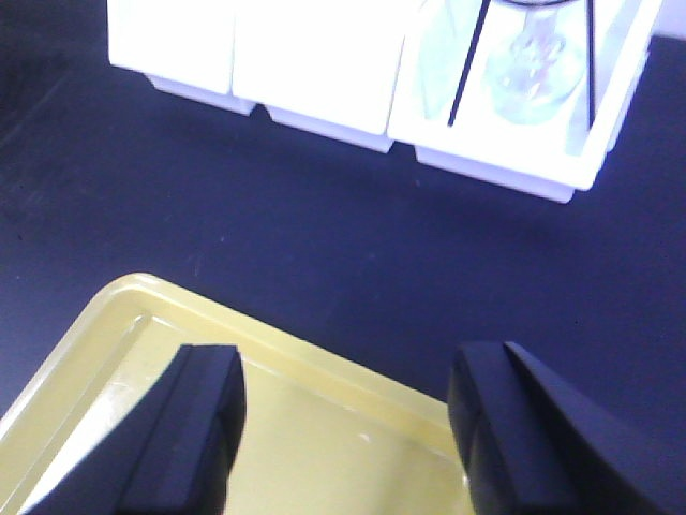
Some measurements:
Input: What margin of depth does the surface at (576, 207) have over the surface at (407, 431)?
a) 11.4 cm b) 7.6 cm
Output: b)
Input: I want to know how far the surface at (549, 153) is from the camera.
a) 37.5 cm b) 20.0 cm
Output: a)
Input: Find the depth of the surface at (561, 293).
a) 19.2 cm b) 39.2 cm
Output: b)
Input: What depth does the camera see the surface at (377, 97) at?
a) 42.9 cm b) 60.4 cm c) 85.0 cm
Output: a)
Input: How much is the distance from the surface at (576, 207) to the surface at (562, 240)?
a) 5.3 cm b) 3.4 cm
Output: b)
